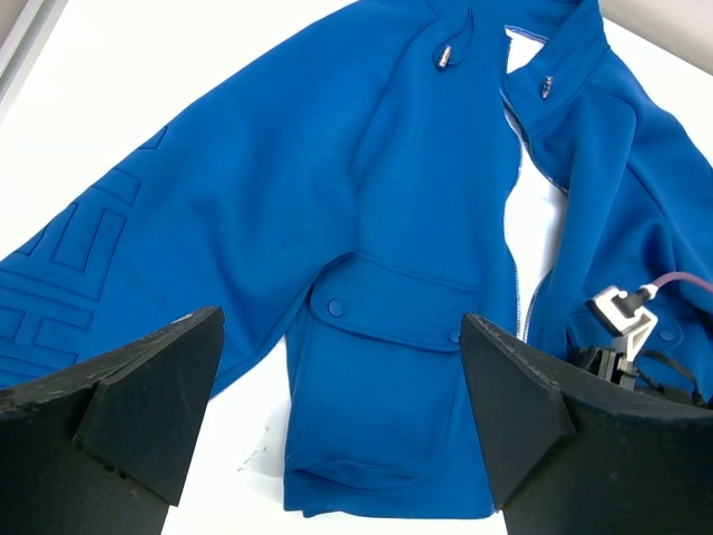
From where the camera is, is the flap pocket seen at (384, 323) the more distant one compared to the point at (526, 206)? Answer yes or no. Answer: no
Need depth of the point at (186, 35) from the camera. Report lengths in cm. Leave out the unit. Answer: 40.4
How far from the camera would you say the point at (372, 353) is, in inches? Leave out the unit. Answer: 14.9
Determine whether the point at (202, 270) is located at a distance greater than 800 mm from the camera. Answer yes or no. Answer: no
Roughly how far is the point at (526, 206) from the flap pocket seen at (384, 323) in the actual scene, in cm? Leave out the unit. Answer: 22.4
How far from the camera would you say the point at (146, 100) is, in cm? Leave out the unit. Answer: 38.1
